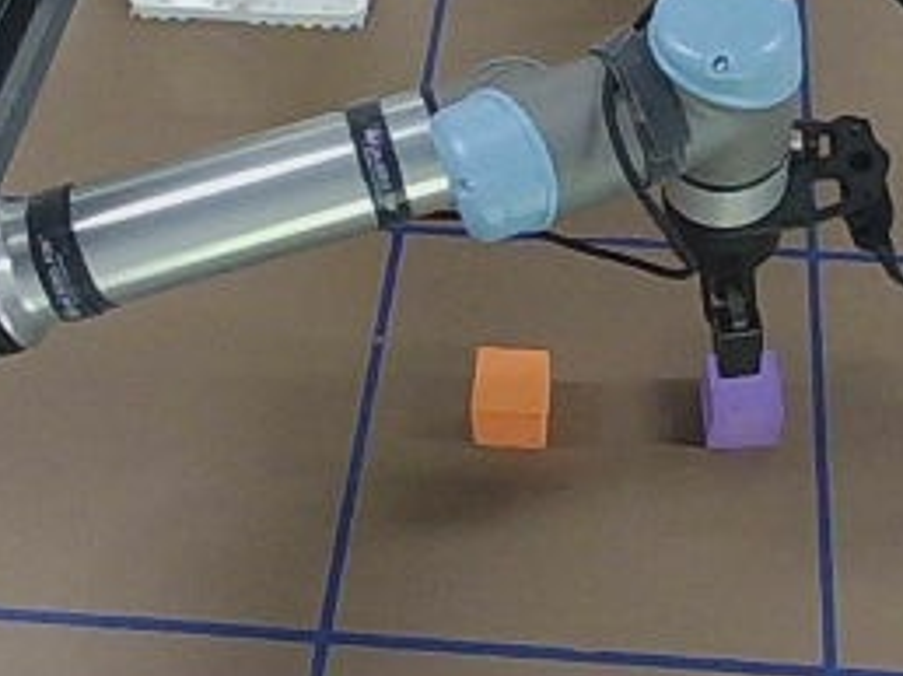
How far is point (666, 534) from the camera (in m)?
1.065
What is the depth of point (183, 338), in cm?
118.1
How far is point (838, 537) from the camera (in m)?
1.067
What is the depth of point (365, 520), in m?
1.077
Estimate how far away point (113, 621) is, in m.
1.024
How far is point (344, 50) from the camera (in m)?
1.383
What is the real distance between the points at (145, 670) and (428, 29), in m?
0.721
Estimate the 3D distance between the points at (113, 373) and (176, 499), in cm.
14.5
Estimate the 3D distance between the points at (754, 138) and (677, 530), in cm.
47.8
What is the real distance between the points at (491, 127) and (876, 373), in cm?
62.4
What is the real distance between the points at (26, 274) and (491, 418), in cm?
45.2
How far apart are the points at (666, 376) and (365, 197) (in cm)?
46.4
